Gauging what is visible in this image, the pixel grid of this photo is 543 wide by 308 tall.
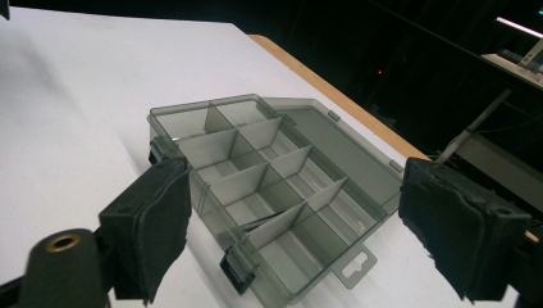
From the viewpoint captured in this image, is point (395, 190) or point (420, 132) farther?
point (420, 132)

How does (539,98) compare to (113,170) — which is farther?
(539,98)

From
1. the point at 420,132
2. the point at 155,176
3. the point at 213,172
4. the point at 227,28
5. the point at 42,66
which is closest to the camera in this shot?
the point at 155,176

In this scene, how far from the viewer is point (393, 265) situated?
0.263 m

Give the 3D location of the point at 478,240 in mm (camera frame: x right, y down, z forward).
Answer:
(48, 20, 64)

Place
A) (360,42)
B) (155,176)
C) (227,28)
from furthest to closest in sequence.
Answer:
(360,42), (227,28), (155,176)

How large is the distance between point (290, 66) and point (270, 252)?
0.458 m

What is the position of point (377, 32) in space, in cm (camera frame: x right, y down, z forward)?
(56.6, -64.4, 147.6)

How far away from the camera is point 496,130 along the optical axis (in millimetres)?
1429

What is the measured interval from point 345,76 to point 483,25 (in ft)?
2.363

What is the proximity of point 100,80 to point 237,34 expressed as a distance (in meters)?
0.337

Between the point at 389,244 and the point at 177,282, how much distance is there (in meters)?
0.206

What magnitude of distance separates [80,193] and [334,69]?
1637 millimetres

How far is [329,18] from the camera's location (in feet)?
5.095

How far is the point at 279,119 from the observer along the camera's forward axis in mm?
310

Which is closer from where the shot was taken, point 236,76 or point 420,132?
point 236,76

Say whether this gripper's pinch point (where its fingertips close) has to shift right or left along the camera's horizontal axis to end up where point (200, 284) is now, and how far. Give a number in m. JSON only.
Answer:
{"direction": "left", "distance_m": 0.058}

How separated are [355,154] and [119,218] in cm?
35.4

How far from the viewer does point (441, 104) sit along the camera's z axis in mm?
1668

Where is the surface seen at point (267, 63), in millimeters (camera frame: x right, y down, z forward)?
(-7, -169, 522)

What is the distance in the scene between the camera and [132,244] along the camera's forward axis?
0.201ft

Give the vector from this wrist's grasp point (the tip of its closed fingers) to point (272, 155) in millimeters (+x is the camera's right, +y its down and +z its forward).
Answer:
(-8, -4, 208)

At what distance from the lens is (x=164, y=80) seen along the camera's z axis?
37.0cm

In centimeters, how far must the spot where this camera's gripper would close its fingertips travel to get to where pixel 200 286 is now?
13.1

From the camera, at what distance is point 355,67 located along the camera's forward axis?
5.331ft

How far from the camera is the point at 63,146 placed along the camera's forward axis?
0.791 ft

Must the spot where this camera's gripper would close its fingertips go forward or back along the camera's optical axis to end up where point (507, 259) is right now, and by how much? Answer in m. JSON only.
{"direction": "back", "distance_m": 0.049}
